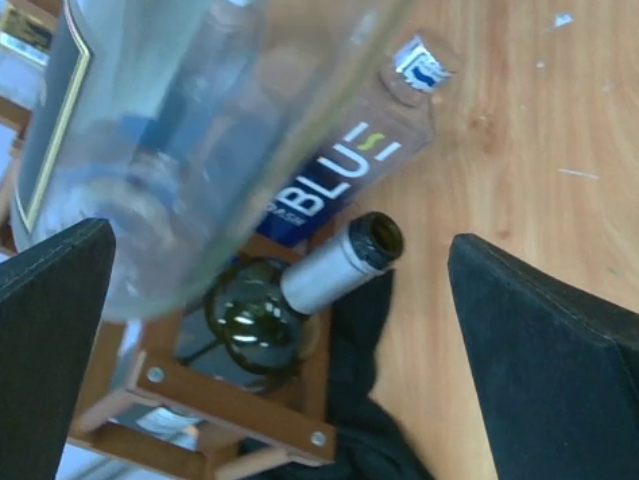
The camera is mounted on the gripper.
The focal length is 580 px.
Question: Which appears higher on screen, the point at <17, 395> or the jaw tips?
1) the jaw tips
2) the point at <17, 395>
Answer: 1)

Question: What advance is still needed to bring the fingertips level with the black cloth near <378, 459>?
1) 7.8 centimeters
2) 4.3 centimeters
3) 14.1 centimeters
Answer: 2)

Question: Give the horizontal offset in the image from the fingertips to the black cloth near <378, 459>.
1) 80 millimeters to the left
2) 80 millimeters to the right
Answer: 2)

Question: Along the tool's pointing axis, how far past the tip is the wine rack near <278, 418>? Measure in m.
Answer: 0.016 meters

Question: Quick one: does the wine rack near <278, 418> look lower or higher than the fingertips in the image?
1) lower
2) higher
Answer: 1)

